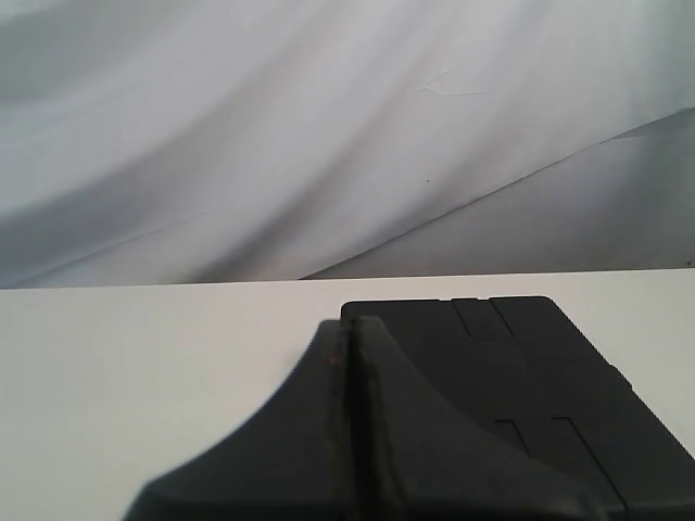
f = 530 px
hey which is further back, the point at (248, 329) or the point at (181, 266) point at (181, 266)
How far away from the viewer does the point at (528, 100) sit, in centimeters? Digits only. 87.6
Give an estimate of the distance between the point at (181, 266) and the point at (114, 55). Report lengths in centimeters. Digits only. 35.3
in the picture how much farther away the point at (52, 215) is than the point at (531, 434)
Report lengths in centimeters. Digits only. 52.4
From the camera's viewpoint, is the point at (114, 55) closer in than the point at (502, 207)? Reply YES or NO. YES.
